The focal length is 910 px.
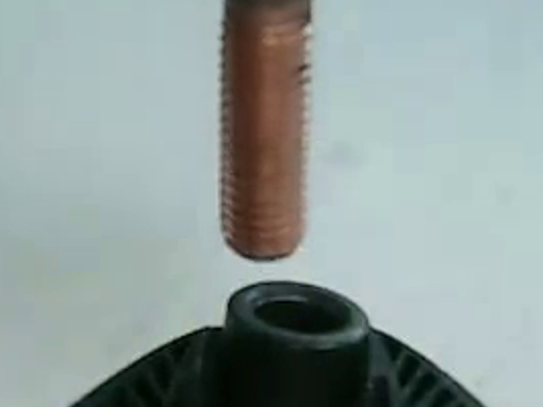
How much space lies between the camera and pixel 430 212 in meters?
0.346

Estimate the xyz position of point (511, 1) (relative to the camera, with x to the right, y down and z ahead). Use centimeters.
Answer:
(12.5, -10.6, 47.5)

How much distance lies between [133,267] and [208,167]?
6.2cm

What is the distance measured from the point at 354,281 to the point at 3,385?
0.392 feet

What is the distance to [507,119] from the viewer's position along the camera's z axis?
0.394m

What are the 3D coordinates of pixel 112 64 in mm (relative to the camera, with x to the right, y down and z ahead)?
(-73, -64, 427)

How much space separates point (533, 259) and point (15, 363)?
18.1 cm

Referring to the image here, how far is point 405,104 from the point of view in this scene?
401 mm

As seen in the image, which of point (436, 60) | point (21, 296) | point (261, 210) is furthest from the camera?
point (436, 60)

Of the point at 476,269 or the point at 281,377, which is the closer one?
the point at 281,377

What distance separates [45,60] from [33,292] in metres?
0.150

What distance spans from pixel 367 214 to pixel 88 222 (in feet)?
0.341

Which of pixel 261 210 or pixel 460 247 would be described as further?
pixel 460 247

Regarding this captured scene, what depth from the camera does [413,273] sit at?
1.053 feet

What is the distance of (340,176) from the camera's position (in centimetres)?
36.3

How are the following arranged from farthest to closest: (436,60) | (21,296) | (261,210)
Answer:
(436,60) → (21,296) → (261,210)

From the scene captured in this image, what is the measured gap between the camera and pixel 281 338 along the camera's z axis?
0.117 meters

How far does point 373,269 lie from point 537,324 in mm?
59

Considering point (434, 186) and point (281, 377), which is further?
point (434, 186)

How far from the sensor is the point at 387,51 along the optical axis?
1.427 ft

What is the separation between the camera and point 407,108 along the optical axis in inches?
15.67

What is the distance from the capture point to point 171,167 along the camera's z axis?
0.368 meters

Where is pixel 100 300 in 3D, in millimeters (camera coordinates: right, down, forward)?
(-58, 33, 314)
